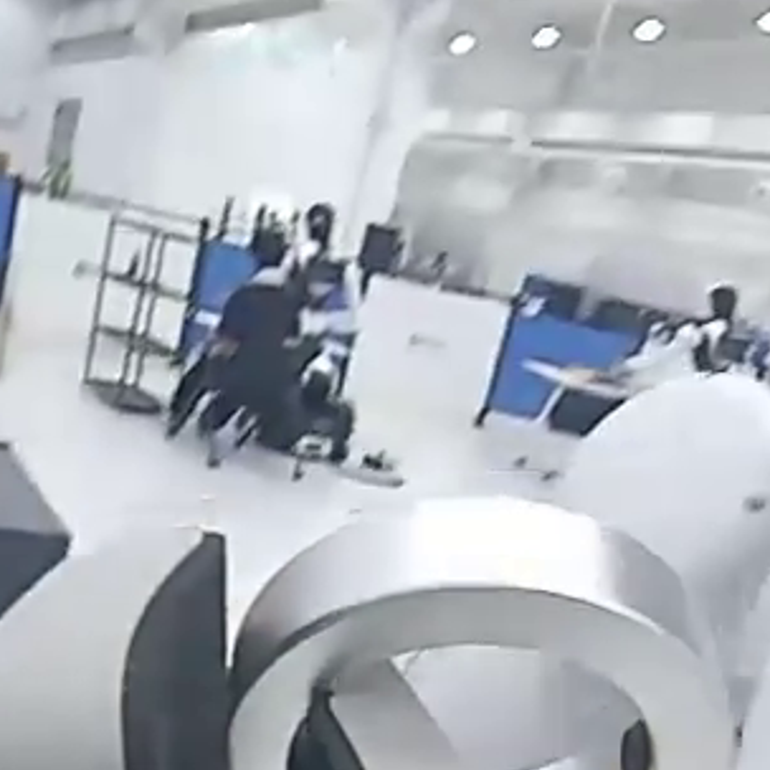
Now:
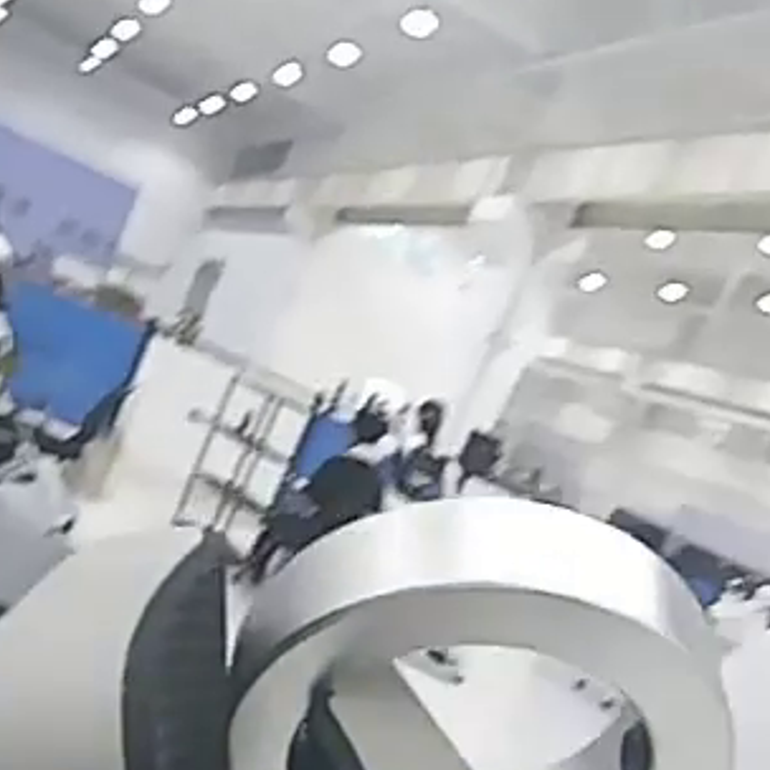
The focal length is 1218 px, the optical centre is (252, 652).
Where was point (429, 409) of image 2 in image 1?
[318, 212]
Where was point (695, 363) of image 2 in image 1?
[581, 109]
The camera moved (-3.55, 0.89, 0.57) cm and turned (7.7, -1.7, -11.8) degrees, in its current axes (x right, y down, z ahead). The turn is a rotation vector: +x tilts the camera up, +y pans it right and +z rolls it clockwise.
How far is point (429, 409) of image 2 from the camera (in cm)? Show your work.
In image 1: (318, 212)
Lens distortion: small
Without the rotation = (318, 212) rotated by (-7.7, 1.7, 11.8) degrees = (420, 413)
Disparity in x = 420 − 429 = -9 px, too small to triangulate
Depth by eye ≈ 638.0 cm
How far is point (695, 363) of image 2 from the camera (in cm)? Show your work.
In image 1: (581, 109)
Lens distortion: small
Without the rotation = (581, 109) rotated by (-7.7, 1.7, 11.8) degrees = (689, 368)
Disparity in x = 689 − 695 = -6 px, too small to triangulate
Depth by eye ≈ 684.3 cm
